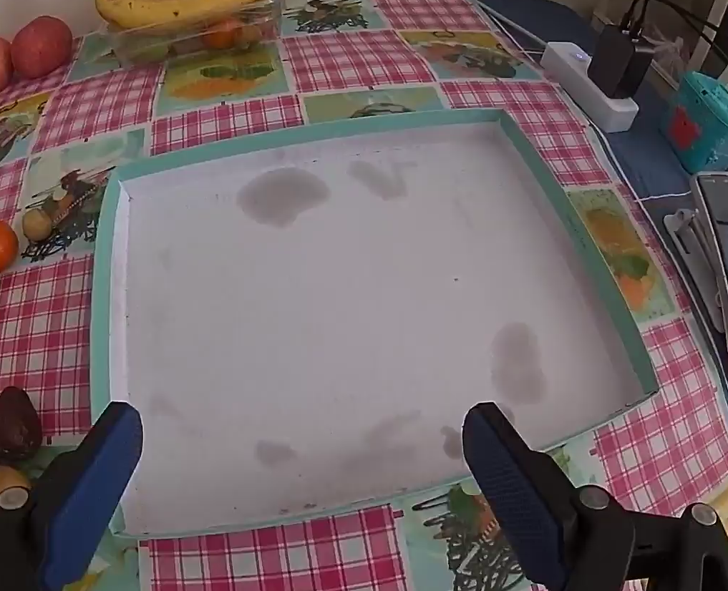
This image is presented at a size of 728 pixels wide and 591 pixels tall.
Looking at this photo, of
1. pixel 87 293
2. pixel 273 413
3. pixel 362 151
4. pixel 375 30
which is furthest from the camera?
pixel 375 30

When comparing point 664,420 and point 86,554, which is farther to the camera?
point 664,420

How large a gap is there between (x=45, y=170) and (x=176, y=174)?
139 millimetres

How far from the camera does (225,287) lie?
24.7 centimetres

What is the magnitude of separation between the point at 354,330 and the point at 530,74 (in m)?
0.321

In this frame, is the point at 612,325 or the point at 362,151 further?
the point at 362,151

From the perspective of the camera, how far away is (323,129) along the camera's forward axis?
283mm

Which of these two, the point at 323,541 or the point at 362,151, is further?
the point at 362,151

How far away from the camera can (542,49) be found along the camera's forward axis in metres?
0.422

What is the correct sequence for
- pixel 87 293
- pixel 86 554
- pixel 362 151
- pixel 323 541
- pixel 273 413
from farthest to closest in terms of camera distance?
pixel 362 151 > pixel 87 293 > pixel 273 413 > pixel 323 541 > pixel 86 554

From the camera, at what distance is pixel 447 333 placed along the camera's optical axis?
0.244 metres

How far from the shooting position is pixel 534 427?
0.725 feet

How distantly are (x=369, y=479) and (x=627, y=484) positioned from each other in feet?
0.507

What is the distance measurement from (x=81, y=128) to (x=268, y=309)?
254 mm

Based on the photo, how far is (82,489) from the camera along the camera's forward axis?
2.61 inches

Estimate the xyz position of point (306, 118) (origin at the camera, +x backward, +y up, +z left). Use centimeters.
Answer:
(-31.9, 13.7, 4.2)

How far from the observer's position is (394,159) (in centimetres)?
30.7

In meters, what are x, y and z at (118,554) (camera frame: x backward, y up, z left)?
(-0.168, -0.134, 0.118)

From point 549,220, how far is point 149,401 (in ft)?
0.908

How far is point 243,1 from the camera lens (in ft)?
1.107

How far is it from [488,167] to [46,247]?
332 mm

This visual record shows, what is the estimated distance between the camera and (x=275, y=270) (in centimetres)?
25.5

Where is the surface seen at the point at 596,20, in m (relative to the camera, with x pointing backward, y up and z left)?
(-0.526, 0.425, -0.389)
